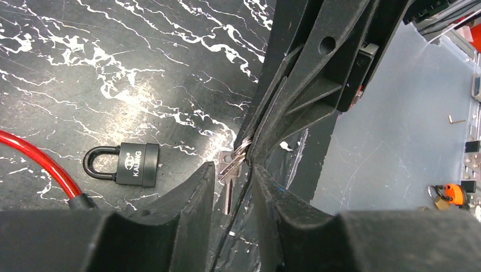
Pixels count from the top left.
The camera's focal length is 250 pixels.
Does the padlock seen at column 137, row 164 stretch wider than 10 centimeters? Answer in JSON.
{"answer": false}
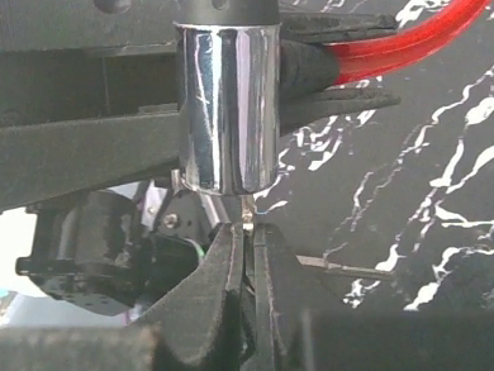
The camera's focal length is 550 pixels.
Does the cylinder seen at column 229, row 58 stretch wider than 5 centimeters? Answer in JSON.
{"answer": false}
